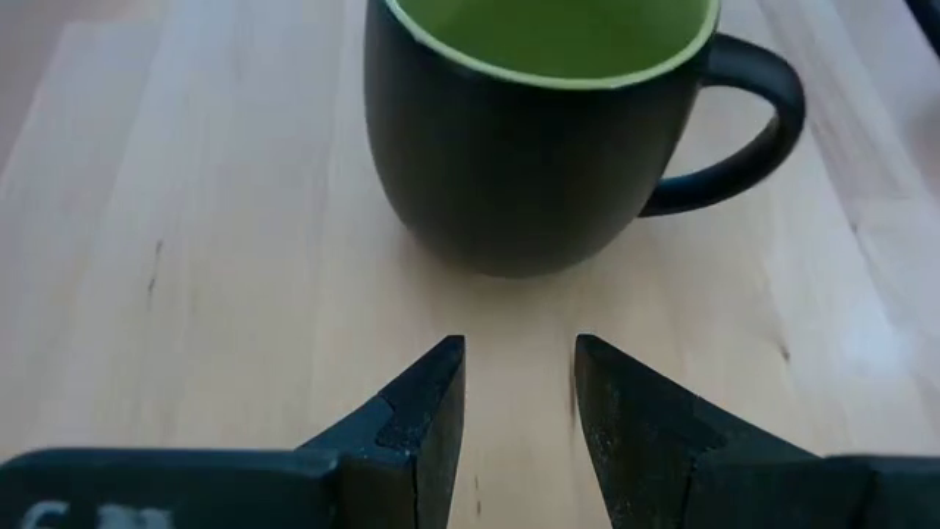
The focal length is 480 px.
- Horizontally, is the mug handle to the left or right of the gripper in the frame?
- right
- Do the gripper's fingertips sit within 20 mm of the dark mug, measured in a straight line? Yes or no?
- no
